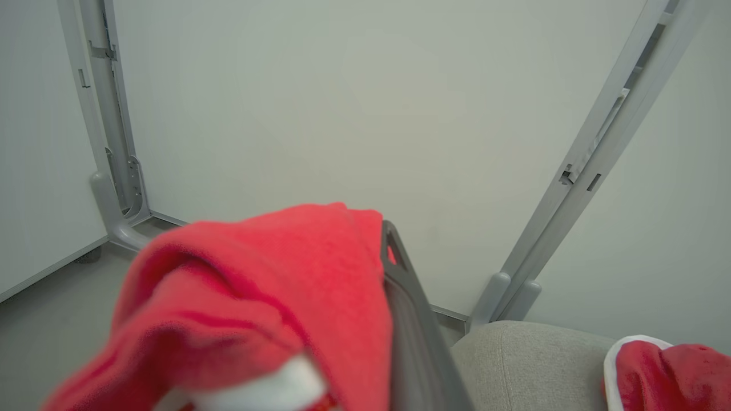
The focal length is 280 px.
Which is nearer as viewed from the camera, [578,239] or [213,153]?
[578,239]

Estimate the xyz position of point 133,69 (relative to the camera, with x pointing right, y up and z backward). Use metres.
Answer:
(-0.528, 0.309, -0.615)

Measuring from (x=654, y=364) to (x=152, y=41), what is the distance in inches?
36.59

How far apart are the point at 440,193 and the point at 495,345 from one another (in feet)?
1.00

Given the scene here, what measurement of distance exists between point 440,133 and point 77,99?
71.5cm

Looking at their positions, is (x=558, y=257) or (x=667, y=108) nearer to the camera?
(x=667, y=108)

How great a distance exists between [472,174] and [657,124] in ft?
0.99

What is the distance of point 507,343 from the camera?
347mm

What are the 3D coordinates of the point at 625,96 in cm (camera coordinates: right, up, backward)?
(42.7, 17.8, -44.3)

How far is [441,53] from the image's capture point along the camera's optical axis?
47.3 centimetres

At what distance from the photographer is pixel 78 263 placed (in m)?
0.69

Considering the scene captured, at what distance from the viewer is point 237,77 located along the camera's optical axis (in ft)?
1.87

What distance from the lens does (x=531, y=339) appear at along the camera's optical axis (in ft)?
1.14

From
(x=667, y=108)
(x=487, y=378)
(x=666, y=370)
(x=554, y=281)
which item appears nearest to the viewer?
(x=666, y=370)

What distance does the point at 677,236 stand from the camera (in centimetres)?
50.6

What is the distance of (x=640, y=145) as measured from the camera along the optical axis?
463mm

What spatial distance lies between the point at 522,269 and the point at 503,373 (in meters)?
0.36

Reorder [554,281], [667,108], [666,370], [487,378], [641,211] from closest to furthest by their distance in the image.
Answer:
[666,370]
[487,378]
[667,108]
[641,211]
[554,281]

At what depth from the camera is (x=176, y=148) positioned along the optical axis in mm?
686

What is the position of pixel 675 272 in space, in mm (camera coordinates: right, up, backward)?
(623, -136, -533)

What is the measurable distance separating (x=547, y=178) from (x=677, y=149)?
8.09 inches

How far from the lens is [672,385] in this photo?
21.2 centimetres

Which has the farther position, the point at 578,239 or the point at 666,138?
the point at 578,239
